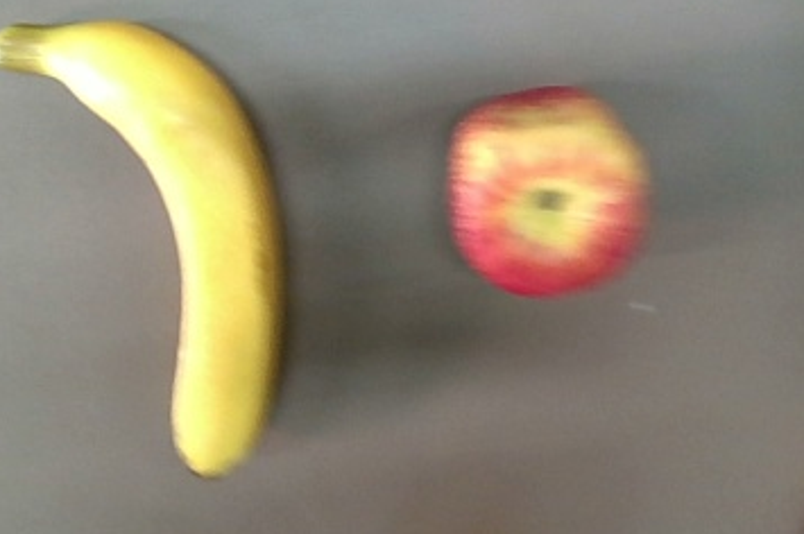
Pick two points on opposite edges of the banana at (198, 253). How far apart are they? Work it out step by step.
Physical span ≈ 16.0 cm
Endpoints: (88, 23), (270, 403)
Span in the image = sqrt((270 - 88)^2 + (403 - 23)^2) = 421 px
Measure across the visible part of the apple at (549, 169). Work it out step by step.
Physical span ≈ 7.4 cm
Endpoints: (549, 87), (549, 295)
Span in the image = 295 - 87 = 208 px
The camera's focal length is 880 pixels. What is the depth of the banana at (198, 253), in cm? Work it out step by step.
Depth = focal length * physical span / span in the image = 880 * 16.0 / 421 = 33.4 cm
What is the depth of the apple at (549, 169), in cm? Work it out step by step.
Depth = focal length * physical span / span in the image = 880 * 7.4 / 208 = 31.3 cm
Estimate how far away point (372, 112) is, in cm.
34.1
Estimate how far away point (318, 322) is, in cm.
36.7
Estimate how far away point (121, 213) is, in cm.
35.3
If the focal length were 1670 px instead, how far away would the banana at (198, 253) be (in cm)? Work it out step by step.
Depth = focal length * physical span / span in the image = 1670 * 16.0 / 421 = 63.5 cm
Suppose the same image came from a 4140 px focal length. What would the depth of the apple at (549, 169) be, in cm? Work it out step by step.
Depth = focal length * physical span / span in the image = 4140 * 7.4 / 208 = 147.3 cm
